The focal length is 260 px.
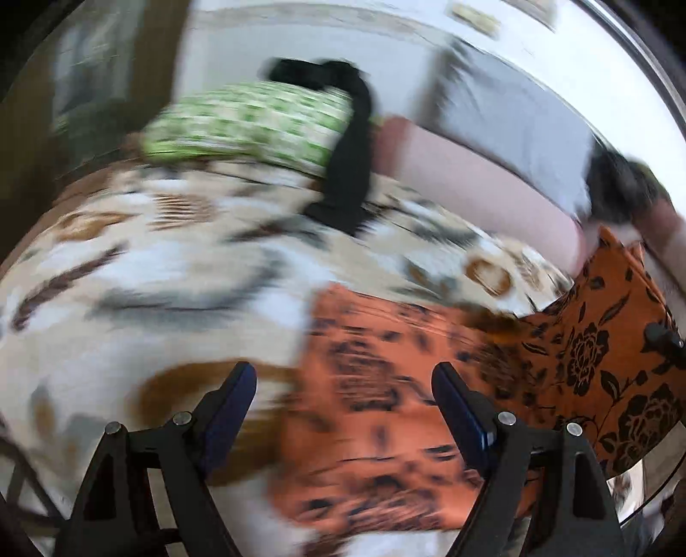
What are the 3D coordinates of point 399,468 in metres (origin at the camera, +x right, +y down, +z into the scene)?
(0.044, 0.131, 0.162)

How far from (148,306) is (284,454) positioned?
0.197 metres

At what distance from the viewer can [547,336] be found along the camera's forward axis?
0.887 feet

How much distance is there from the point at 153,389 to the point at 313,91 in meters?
0.603

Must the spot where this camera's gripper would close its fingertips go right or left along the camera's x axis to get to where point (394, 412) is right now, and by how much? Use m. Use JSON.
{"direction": "right", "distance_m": 0.044}

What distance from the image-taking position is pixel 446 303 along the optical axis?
36.9cm

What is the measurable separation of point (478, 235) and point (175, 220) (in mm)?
615

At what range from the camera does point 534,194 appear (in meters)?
0.583

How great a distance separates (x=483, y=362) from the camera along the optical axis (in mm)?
267

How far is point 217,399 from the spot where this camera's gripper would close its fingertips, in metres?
0.067

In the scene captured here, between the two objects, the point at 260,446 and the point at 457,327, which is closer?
the point at 260,446

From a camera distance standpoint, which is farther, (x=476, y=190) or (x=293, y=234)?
(x=476, y=190)

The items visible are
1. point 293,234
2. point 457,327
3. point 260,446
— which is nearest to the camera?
point 260,446

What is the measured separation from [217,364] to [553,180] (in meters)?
0.950

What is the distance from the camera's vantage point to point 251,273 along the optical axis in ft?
0.888

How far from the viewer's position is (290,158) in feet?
1.484

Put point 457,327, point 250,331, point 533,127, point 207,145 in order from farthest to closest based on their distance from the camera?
point 533,127 > point 207,145 > point 457,327 > point 250,331

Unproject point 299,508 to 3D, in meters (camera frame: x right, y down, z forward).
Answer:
(-0.028, 0.139, 0.128)

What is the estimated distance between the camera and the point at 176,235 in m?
0.303

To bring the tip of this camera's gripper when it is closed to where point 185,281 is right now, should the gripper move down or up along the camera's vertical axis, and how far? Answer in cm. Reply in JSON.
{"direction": "up", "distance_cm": 4.9}

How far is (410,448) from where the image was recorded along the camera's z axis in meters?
0.178

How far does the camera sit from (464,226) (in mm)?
558

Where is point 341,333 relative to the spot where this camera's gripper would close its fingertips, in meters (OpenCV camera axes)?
(0.000, 0.002, 0.114)

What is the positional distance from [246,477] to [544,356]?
0.352 m

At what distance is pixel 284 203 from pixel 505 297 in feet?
1.465

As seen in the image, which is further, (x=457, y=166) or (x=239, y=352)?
(x=457, y=166)

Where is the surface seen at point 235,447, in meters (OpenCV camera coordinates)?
(-0.079, 0.113, 0.159)
